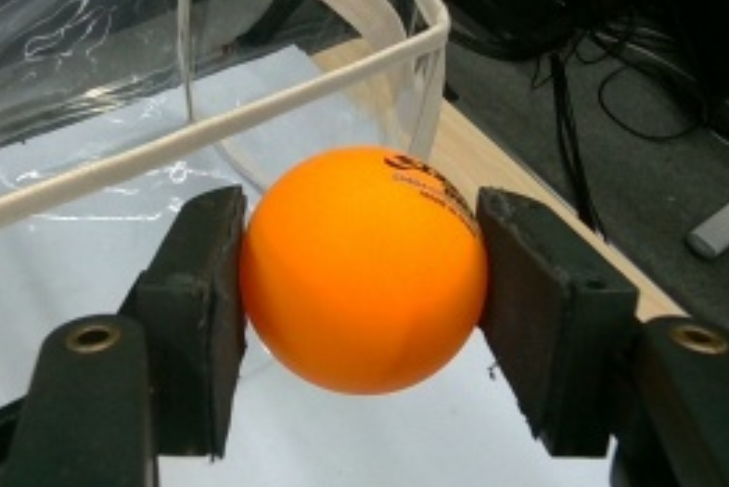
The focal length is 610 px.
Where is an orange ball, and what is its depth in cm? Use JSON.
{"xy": [363, 271], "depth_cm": 7.7}
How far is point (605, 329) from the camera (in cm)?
6.9
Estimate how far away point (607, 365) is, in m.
0.071
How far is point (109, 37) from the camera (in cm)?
36.6
